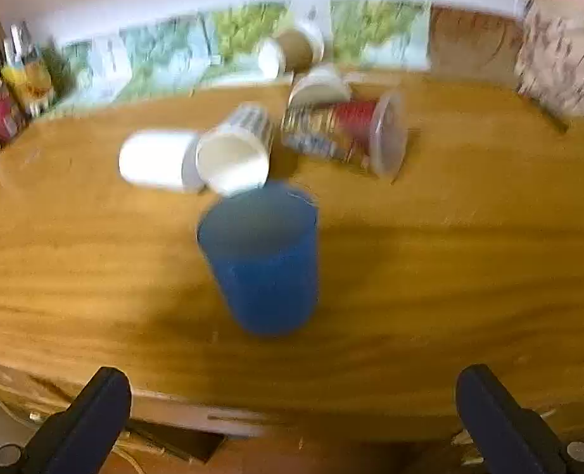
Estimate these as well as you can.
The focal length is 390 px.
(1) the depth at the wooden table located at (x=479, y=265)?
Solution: about 0.304 metres
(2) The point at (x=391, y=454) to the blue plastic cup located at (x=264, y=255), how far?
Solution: about 0.839 metres
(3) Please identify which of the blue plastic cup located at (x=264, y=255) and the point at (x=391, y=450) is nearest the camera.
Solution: the blue plastic cup located at (x=264, y=255)
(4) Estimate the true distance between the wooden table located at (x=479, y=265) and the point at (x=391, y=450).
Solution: about 0.721 metres
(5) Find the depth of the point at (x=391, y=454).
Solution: about 0.818 metres
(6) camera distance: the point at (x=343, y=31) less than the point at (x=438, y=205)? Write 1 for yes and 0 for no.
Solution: 0
